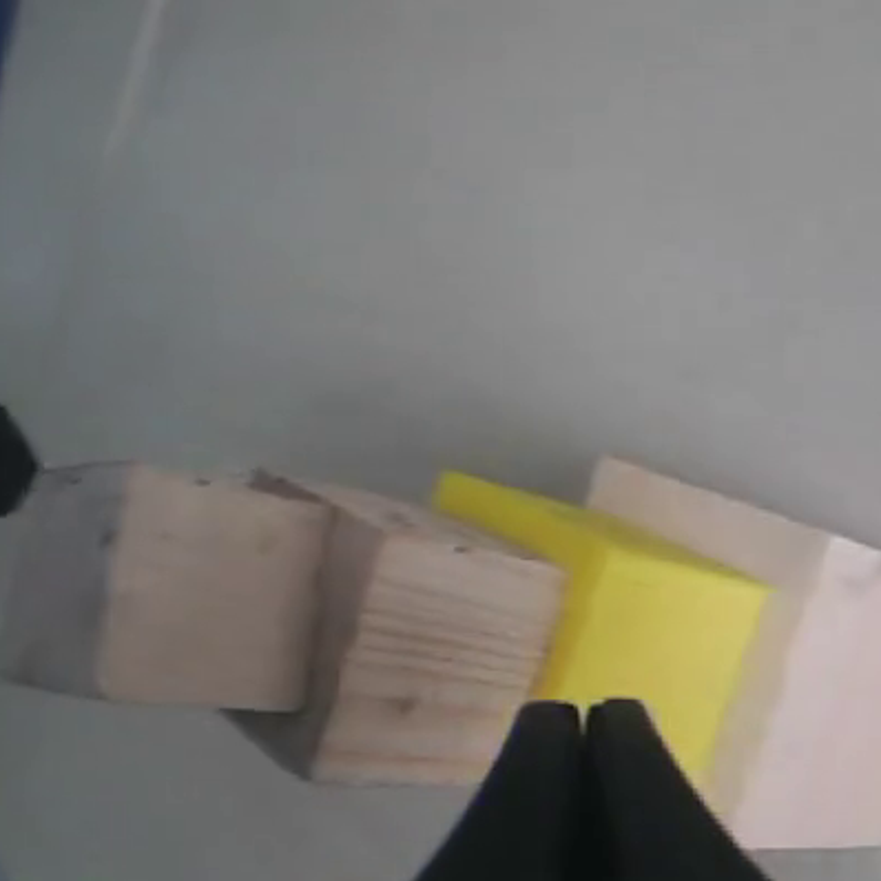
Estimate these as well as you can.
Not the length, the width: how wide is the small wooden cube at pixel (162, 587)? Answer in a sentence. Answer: Side to side, the width of the small wooden cube at pixel (162, 587) is about 5.3 cm.
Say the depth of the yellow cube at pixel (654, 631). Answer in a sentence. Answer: The depth of the yellow cube at pixel (654, 631) is 24.6 cm.
